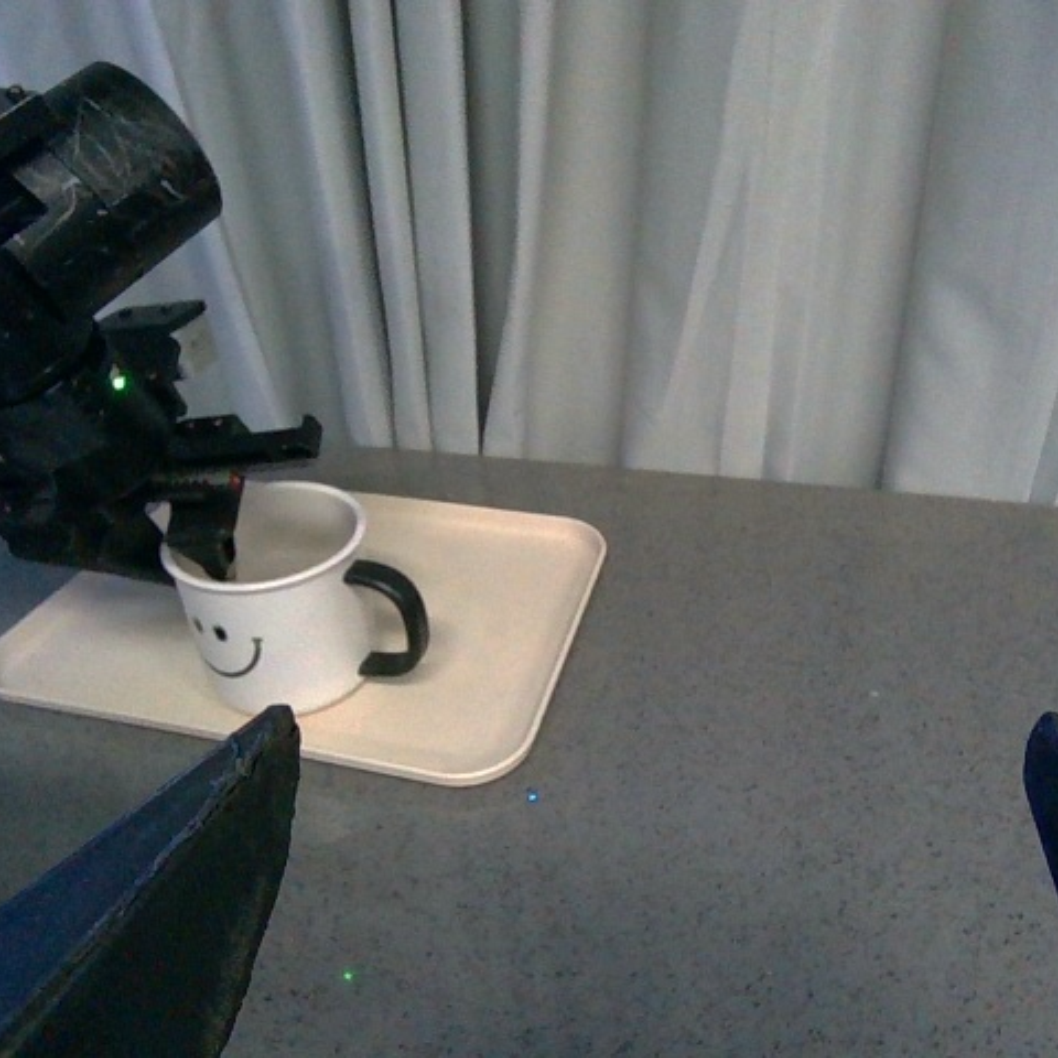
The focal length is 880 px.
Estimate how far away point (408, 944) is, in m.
0.341
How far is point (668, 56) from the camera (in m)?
0.499
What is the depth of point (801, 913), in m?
0.350
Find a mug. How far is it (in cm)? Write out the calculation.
Pixel: (278, 633)
Endpoints: (193, 634), (368, 560)
Apparent span = sqrt((368 - 193)**2 + (634 - 560)**2) = 190 px
Actual span ~ 9.0 cm
Depth = focal length * actual span / apparent span = 880 * 9.0 / 190 = 41.7 cm
